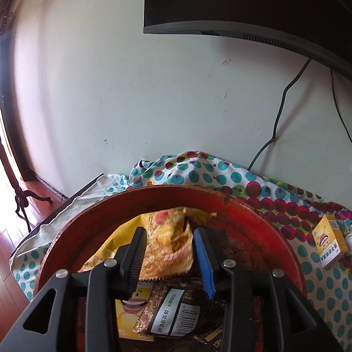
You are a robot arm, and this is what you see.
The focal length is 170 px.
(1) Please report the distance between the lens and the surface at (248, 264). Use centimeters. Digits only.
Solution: 19.5
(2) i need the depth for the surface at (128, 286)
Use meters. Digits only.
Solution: 0.062
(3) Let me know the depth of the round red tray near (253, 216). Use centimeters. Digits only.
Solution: 22.9
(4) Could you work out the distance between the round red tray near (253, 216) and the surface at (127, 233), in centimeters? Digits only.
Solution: 18.2
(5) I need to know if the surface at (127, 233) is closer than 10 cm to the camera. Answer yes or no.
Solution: no
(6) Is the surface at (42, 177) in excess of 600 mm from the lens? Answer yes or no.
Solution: yes
